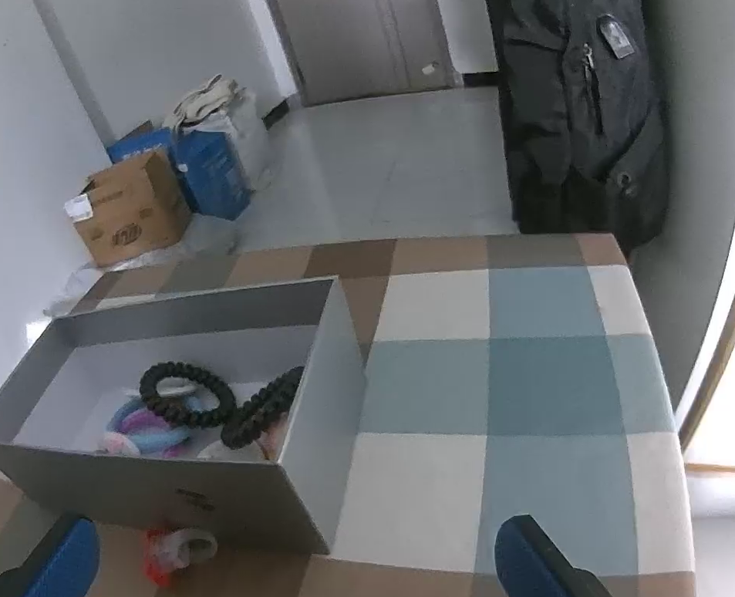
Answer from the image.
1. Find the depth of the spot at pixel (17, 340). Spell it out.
ninety-four centimetres
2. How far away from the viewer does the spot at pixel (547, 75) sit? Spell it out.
thirty-seven centimetres
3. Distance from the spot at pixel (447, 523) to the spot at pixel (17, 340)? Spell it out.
one hundred seventeen centimetres
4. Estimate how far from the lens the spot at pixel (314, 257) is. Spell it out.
thirty-five centimetres
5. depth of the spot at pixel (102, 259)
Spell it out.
one hundred twelve centimetres
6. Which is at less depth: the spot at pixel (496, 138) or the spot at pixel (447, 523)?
the spot at pixel (447, 523)
